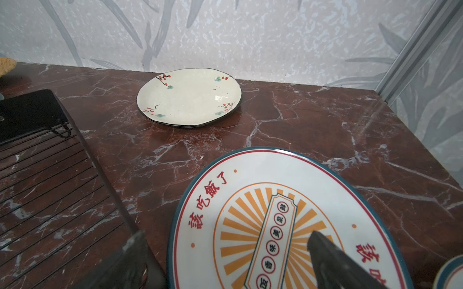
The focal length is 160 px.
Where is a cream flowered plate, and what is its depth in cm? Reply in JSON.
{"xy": [187, 97], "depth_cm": 32.5}
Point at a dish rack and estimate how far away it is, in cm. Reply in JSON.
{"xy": [66, 222], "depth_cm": 17.6}
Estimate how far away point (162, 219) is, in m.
0.181
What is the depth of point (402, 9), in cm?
30.8
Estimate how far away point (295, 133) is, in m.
0.274
